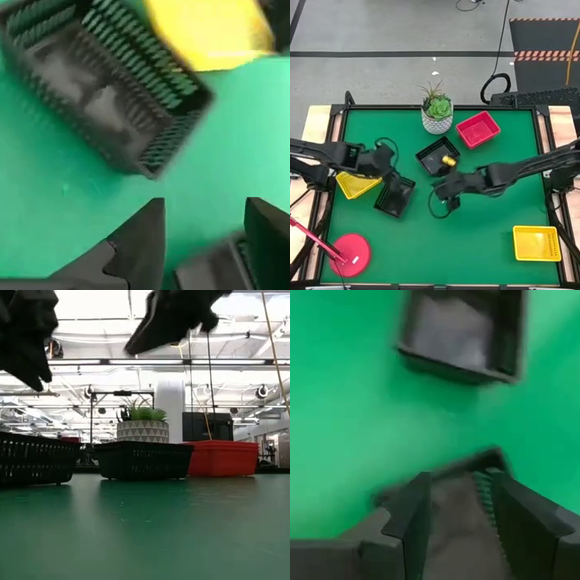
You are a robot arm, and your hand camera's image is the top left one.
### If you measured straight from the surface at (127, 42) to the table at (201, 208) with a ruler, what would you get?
16.4 centimetres or so.

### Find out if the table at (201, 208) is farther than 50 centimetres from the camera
No.

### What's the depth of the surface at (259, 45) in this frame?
The camera is 34.6 centimetres from the surface at (259, 45).

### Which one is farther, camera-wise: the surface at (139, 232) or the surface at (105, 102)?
Probably the surface at (105, 102).

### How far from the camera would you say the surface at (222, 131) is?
The surface at (222, 131) sits about 35.0 centimetres away.

